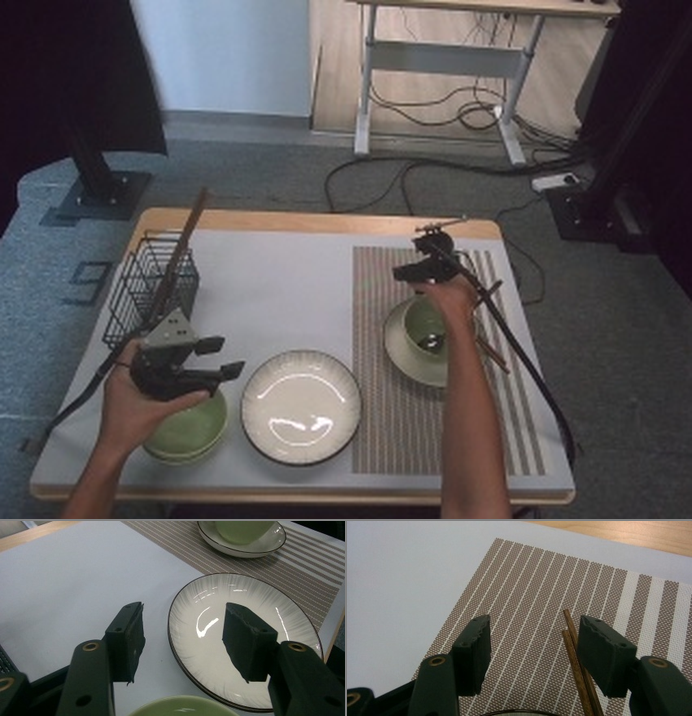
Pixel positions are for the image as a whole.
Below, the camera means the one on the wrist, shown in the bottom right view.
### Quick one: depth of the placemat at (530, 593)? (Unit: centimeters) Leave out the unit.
18.0

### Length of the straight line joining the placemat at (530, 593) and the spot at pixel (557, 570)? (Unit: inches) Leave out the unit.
1.5

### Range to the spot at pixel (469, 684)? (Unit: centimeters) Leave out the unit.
7.3

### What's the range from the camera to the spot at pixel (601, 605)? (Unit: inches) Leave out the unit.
6.6

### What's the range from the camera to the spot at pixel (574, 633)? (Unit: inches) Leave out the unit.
5.8

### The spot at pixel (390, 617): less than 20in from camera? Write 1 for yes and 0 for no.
1

